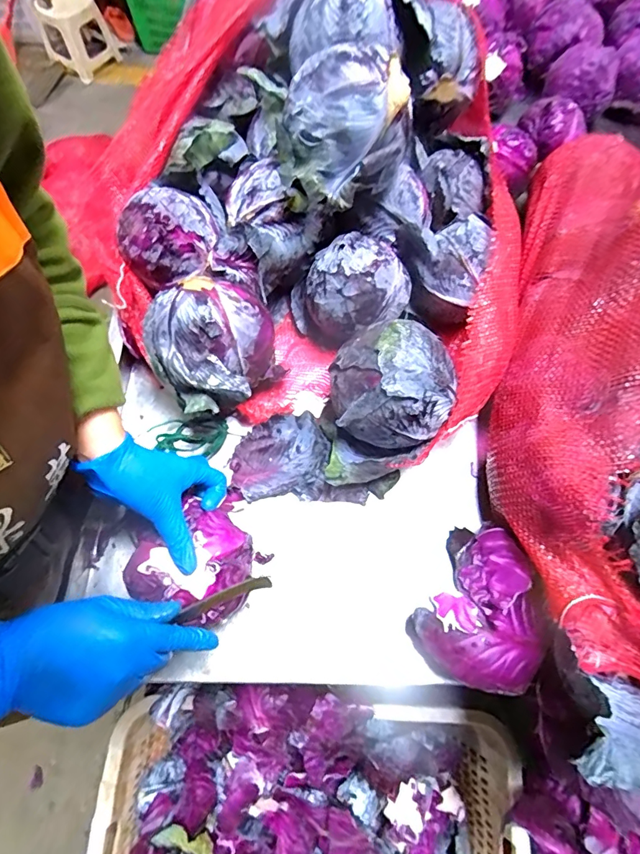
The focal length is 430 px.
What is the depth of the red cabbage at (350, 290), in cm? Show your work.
Endpoints: (293, 318), (401, 262)
Real size ~ 16.4 cm
Apparent size = sqrt((401 - 293)**2 + (318 - 262)**2) = 122 px
Depth = focal length * real size / apparent size = 430 * 16.4 / 122 = 57.8 cm
